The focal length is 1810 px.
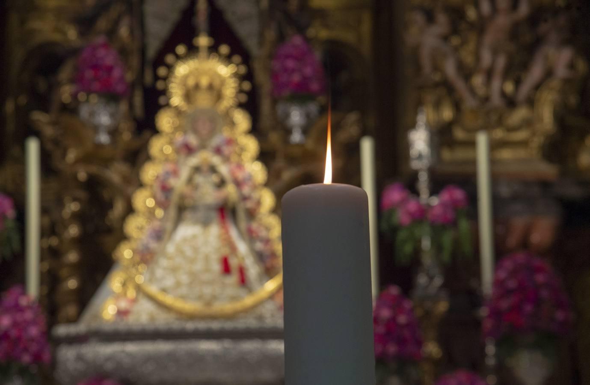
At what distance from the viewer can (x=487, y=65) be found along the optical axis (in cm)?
737

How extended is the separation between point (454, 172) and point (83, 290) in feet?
5.48

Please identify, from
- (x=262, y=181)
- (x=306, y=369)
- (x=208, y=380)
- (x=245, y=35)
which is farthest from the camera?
(x=245, y=35)

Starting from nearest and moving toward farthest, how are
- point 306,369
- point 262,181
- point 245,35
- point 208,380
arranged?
point 306,369 → point 208,380 → point 262,181 → point 245,35

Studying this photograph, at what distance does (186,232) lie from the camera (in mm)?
6289

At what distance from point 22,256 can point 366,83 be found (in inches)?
68.4

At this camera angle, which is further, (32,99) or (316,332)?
(32,99)

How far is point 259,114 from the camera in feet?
26.1

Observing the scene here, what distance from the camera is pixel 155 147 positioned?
6829 millimetres

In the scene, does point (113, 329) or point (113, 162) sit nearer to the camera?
point (113, 329)

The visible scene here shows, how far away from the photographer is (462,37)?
7.52 metres

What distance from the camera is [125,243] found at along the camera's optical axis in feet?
21.4

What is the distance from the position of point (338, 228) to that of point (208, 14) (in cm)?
694

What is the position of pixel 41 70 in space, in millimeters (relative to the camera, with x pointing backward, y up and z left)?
(-8180, 554, 1148)

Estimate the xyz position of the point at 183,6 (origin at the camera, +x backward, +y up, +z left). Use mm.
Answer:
(-8068, 831, 497)

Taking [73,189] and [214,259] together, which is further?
[73,189]

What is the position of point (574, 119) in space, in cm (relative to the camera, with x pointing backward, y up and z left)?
(-729, 29, -113)

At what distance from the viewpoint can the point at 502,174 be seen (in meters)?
7.01

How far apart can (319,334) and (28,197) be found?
16.0 feet

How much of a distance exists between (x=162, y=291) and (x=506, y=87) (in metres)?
2.15

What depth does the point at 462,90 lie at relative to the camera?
7358 millimetres

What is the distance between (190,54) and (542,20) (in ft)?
5.14

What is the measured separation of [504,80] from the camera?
7.41 metres
